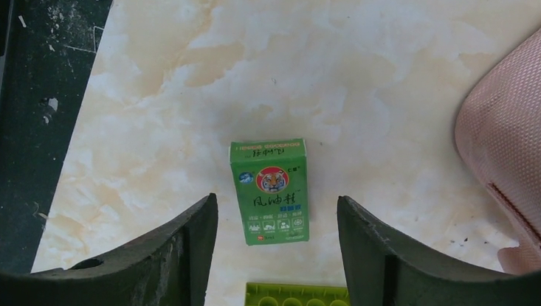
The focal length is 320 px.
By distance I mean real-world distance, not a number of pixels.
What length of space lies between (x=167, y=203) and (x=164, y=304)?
0.344 feet

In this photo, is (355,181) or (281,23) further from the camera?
(355,181)

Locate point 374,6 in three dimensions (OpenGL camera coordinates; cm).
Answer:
(4.1, 5.8, -12.4)

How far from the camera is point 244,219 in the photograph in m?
0.162

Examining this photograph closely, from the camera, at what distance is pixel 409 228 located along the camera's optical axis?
18.9 centimetres

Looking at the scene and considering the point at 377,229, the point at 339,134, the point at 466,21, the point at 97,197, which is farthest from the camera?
the point at 97,197

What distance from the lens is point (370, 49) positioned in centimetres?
13.3

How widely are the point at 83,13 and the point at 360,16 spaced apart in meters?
0.120

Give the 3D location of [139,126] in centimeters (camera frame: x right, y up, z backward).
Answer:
(-6.2, 1.3, -15.6)

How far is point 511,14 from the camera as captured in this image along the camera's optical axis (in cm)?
12.3

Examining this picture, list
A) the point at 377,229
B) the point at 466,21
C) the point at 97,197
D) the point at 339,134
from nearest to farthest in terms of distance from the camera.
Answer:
1. the point at 377,229
2. the point at 466,21
3. the point at 339,134
4. the point at 97,197

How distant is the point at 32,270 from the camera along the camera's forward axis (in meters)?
0.220

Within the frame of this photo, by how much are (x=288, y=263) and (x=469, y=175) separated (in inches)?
4.77

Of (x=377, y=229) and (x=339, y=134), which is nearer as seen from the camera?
(x=377, y=229)

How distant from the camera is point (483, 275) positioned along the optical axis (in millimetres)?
60

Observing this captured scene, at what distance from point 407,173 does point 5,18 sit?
0.202 meters

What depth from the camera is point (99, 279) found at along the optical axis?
57 millimetres

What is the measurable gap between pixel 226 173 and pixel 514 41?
144 mm

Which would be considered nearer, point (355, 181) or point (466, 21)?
point (466, 21)

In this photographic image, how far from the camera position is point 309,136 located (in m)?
0.156

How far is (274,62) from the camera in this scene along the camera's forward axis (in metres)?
0.137

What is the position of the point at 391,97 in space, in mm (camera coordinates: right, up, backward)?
(56, 25, -144)

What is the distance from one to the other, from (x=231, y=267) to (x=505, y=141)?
0.559 ft
